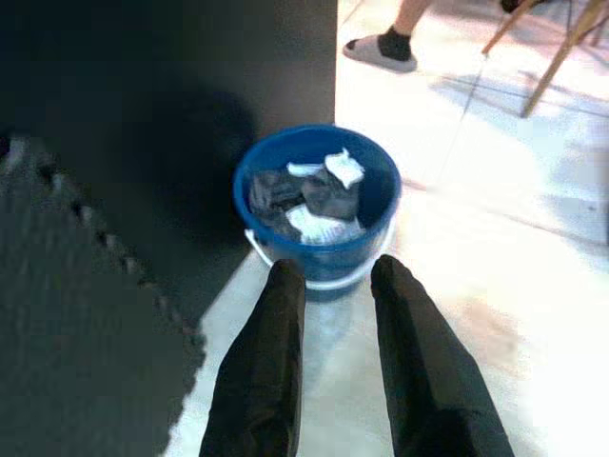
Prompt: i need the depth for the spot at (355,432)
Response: Close to 26.9 in.

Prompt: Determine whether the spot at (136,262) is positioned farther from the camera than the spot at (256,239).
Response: No

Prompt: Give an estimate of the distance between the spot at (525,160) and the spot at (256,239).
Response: Roughly 31.9 in in a straight line.

